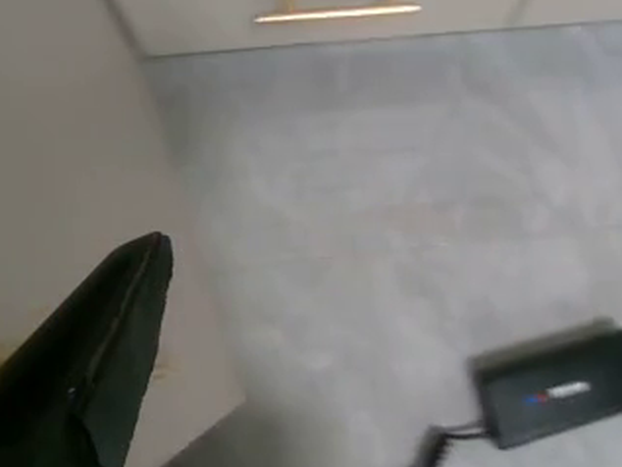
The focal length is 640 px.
In this picture, how far from the camera is point column 544, row 358, in millimeters? No need to be exact.

roughly 768mm

Point column 432, row 155 — depth, in millimeters? No need to be exact.

roughly 820mm

Estimate the camera's range to point column 365, row 201. [millimeters] No need to be exact.

roughly 809mm

How far back from the lens is point column 265, row 418, in millimeters? No need to be exact.

roughly 766mm

I need to know: is point column 407, row 434 over 2000mm from the camera?

no

